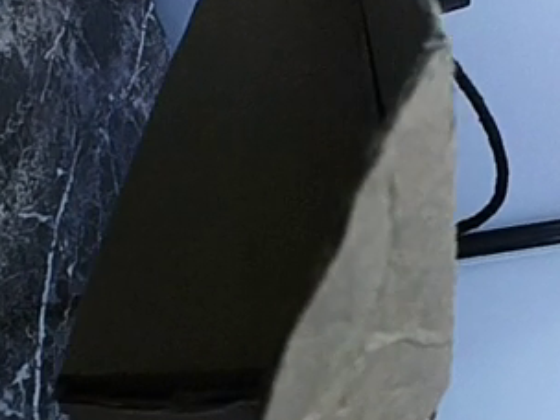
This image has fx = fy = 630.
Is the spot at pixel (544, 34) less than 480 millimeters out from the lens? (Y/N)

N

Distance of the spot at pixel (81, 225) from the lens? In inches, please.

18.0 inches

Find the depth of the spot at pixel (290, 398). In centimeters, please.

5.0 centimeters

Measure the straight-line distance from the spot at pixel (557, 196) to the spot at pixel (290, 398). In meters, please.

0.995 meters

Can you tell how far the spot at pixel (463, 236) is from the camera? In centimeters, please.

100.6 centimeters

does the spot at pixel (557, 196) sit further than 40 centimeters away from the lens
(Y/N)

Y

